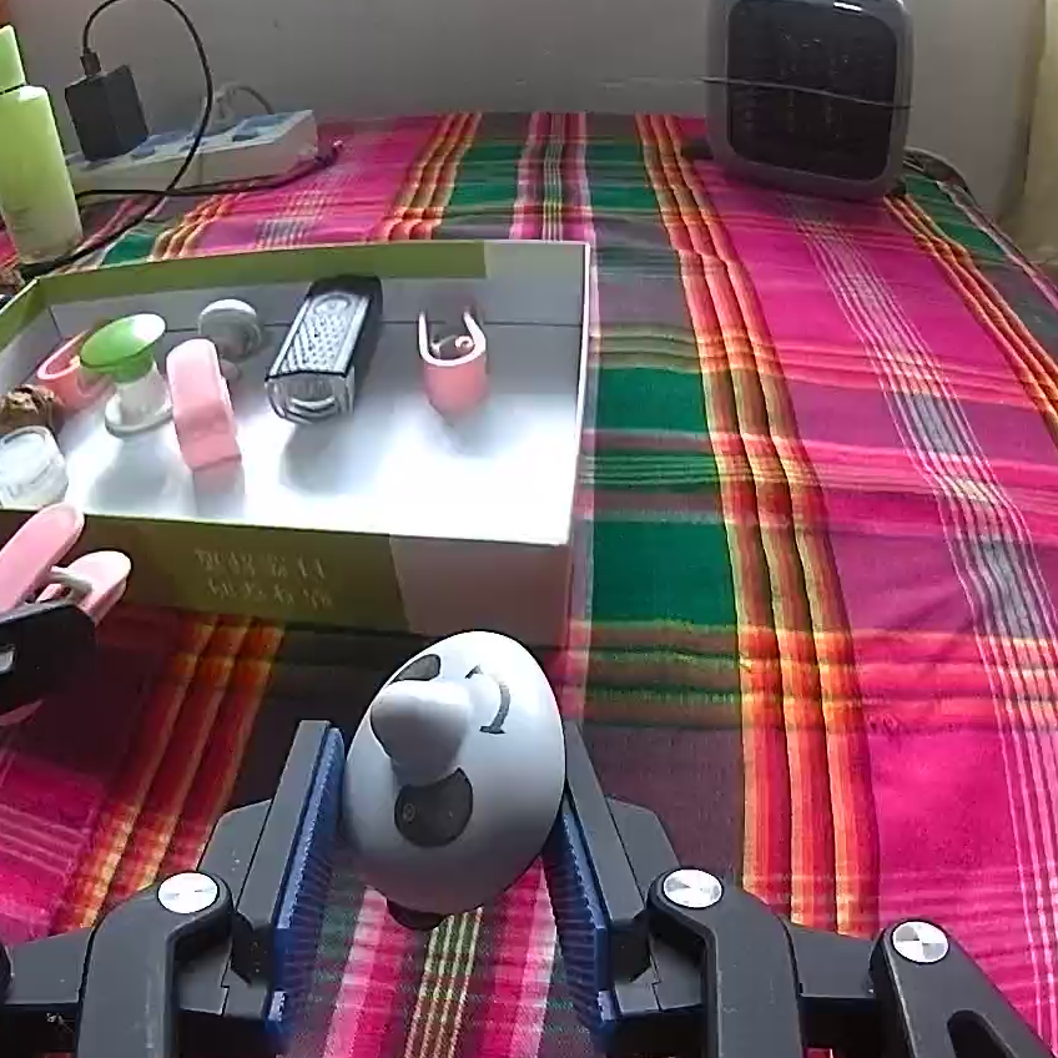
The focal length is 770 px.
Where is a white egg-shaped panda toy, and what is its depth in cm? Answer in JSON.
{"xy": [458, 754], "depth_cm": 10.0}
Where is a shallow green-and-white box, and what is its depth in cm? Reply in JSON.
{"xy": [368, 507], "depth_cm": 22.1}
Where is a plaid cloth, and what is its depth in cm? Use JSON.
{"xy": [916, 630], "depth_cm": 16.8}
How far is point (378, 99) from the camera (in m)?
0.575
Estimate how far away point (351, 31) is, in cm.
53.4
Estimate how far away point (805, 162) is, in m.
0.347
